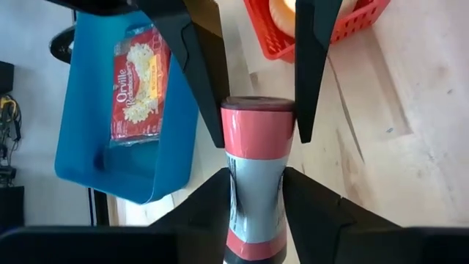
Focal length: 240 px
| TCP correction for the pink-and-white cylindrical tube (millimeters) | 3 to the left, then 34 up |
